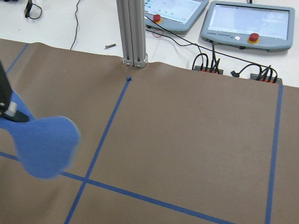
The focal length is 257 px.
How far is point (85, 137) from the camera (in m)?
0.669
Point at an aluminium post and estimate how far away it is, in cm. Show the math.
Position in the image: (132, 31)
Endpoints: (120, 34), (145, 32)
Size in pixels = sqrt((145 - 120)^2 + (34 - 32)^2) = 25 px
Real size ≈ 6.7 cm
Depth = focal length * real size / size in pixels = 257 * 6.7 / 25 = 68.9 cm
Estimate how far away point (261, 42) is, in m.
0.870
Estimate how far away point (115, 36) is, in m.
1.026
